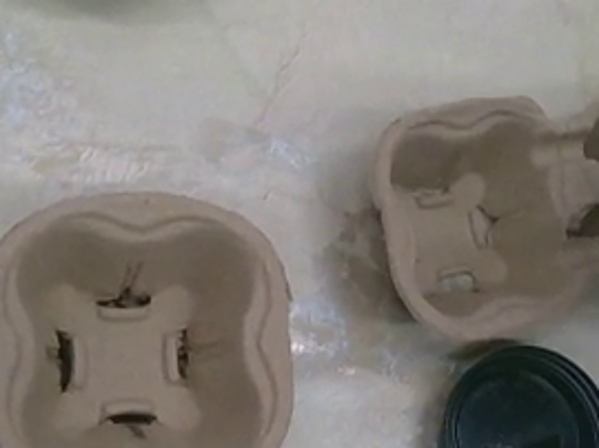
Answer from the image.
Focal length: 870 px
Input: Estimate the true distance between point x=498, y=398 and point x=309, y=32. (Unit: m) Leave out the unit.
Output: 0.197
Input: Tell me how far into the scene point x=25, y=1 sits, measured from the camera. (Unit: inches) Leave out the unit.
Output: 15.0
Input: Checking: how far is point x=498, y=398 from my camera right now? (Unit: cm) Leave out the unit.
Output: 40.8
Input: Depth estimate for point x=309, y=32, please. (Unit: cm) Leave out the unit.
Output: 42.9
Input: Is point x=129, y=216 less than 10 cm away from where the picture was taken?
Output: Nope
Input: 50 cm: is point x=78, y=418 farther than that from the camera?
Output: Nope
